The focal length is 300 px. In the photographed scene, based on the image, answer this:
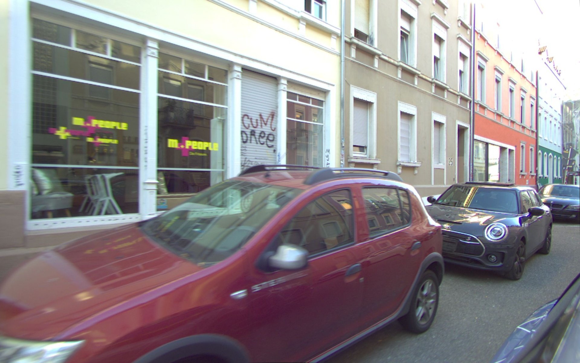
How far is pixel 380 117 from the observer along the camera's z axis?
30.8 ft

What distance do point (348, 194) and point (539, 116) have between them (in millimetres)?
29006

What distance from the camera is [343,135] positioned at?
803cm

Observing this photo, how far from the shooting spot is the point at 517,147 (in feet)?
64.0

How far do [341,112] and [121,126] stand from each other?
17.6ft

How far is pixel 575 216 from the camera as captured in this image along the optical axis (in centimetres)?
1145

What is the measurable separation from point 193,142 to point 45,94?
527 centimetres

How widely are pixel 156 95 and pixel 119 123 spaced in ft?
2.47

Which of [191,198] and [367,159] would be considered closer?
[191,198]

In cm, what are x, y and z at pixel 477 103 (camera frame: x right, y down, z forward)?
(944, -351, 1482)

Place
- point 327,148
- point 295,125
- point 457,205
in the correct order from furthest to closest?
point 295,125 > point 327,148 > point 457,205

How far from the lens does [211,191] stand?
2.73 metres

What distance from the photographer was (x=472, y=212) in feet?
16.8

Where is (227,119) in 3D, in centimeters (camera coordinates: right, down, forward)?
(-124, -118, 631)

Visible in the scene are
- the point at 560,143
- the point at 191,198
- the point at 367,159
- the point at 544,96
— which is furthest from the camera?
the point at 560,143

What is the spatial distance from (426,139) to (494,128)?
26.9ft

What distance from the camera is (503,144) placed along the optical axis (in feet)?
58.8

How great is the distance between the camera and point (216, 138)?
6.36 meters

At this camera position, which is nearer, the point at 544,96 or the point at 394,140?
the point at 394,140

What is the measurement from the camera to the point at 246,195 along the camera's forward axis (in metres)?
2.34

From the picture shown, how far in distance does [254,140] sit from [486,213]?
179 inches

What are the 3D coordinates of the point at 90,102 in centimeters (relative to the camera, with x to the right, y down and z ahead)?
(-558, -208, 857)

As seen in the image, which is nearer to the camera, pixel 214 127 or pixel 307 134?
pixel 214 127
